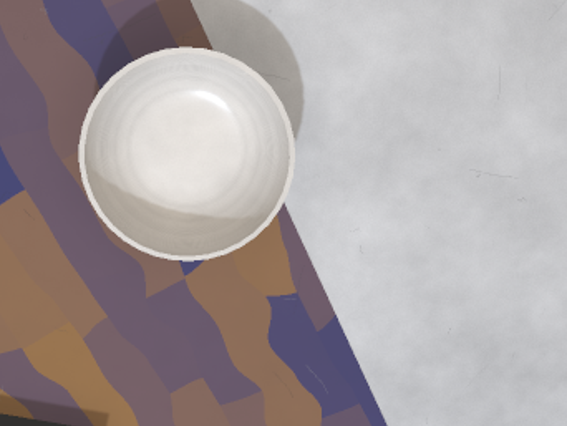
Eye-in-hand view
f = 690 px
> Need depth of the bowl at pixel [186, 153] from the camera. (in mm) No need to be exact. Return JSON.
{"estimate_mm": 409}
> Does pixel [400, 329] or pixel [199, 246] sit farther from the camera? Return JSON.
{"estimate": "pixel [400, 329]"}
> Estimate the distance between the camera and pixel [141, 14]. (in mm) No need to be exact. Return JSON.
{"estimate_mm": 386}
> What distance separates pixel [271, 350] from the camera, in mm? No need to be exact. Return JSON.
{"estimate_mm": 462}
> So is pixel [504, 90] further from the camera than 700 mm, would you say? Return JSON.
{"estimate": false}
> How far off is the bowl at pixel [186, 153] from pixel [271, 350], in mm? No need to be exact. Return JSON.
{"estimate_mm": 147}
> What's the camera's distance to pixel [14, 90], in mm? No need to be exact. Return JSON.
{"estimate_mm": 387}
